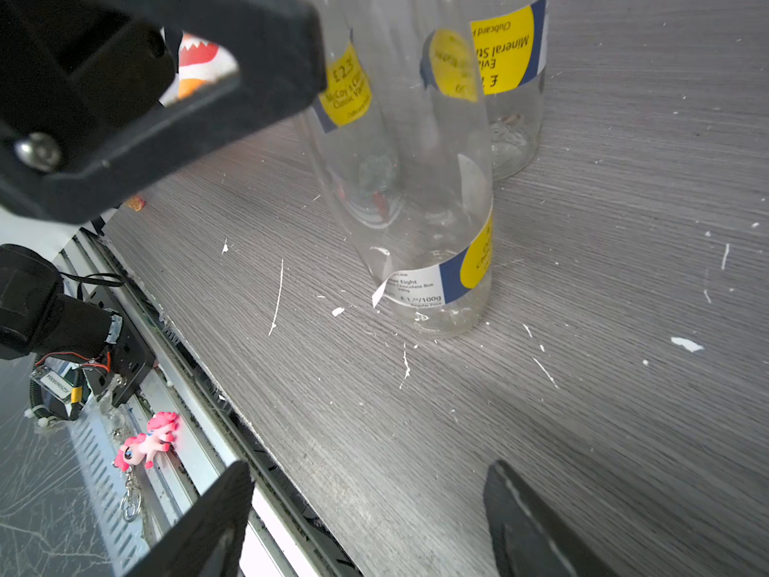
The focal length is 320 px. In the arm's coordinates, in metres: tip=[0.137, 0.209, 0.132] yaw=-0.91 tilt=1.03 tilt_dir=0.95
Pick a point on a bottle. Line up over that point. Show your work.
Bottle: pixel (507, 22)
Going straight down, the gripper lands at: (460, 478)
Offset right in the picture ≈ 0.070 m
Offset up in the picture ≈ 0.183 m
Picture right, in the arm's axes = (cos(yaw), sin(yaw)) = (cos(-0.91), sin(-0.91)) = (0.614, -0.790)
Picture up, in the arm's axes = (-sin(yaw), cos(yaw)) = (0.790, 0.614)
Move = offset right · picture right + offset up · picture up = 0.070 · (0.614, -0.790) + 0.183 · (0.790, 0.614) = (0.188, 0.057) m
Goal = tip + move = (0.137, 0.209) + (0.188, 0.057) = (0.325, 0.266) m
Distance to move = √(0.188² + 0.057²) = 0.196 m
Lined up before the move (within 0.02 m)? 0.196 ≥ 0.02, so no
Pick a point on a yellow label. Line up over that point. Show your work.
Yellow label: pixel (478, 257)
Going straight down, the gripper lands at: (460, 478)
Offset right in the picture ≈ 0.036 m
Offset up in the picture ≈ 0.087 m
Picture right, in the arm's axes = (cos(yaw), sin(yaw)) = (cos(-0.91), sin(-0.91)) = (0.614, -0.790)
Picture up, in the arm's axes = (-sin(yaw), cos(yaw)) = (0.790, 0.614)
Move = offset right · picture right + offset up · picture up = 0.036 · (0.614, -0.790) + 0.087 · (0.790, 0.614) = (0.091, 0.025) m
Goal = tip + move = (0.137, 0.209) + (0.091, 0.025) = (0.228, 0.234) m
Distance to move = √(0.091² + 0.025²) = 0.094 m
Lined up before the move (within 0.02 m)? 0.094 ≥ 0.02, so no
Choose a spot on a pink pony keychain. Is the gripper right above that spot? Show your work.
Pink pony keychain: pixel (155, 441)
Going straight down, the gripper lands at: (460, 478)
Offset right in the picture ≈ -0.260 m
Offset up in the picture ≈ 0.025 m
Picture right, in the arm's axes = (cos(yaw), sin(yaw)) = (cos(-0.91), sin(-0.91)) = (0.614, -0.790)
Picture up, in the arm's axes = (-sin(yaw), cos(yaw)) = (0.790, 0.614)
Move = offset right · picture right + offset up · picture up = -0.260 · (0.614, -0.790) + 0.025 · (0.790, 0.614) = (-0.140, 0.221) m
Goal = tip + move = (0.137, 0.209) + (-0.140, 0.221) = (-0.003, 0.430) m
Distance to move = √((-0.140)² + 0.221²) = 0.262 m
Lined up (within 0.02 m)? 0.262 ≥ 0.02, so no
